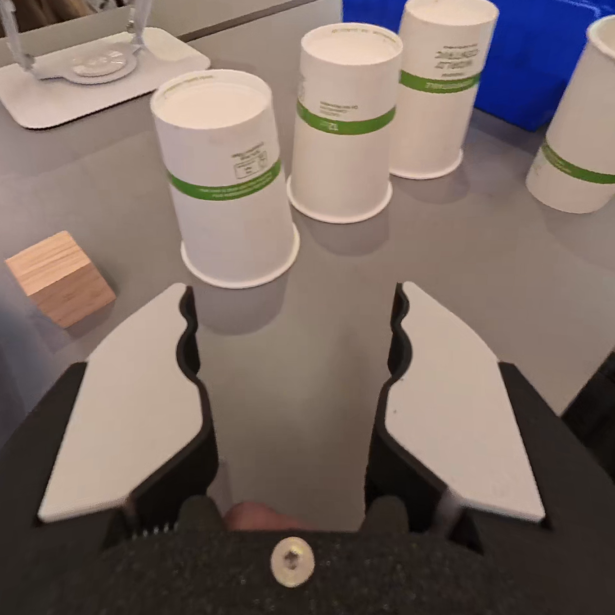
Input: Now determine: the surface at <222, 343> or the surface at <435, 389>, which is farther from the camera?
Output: The surface at <222, 343>
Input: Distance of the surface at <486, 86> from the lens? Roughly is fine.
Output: Approx. 37 cm
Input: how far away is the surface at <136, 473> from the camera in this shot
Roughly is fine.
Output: Approx. 6 cm
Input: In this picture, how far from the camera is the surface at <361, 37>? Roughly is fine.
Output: Approx. 23 cm
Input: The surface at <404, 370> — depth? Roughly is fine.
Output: Approx. 9 cm
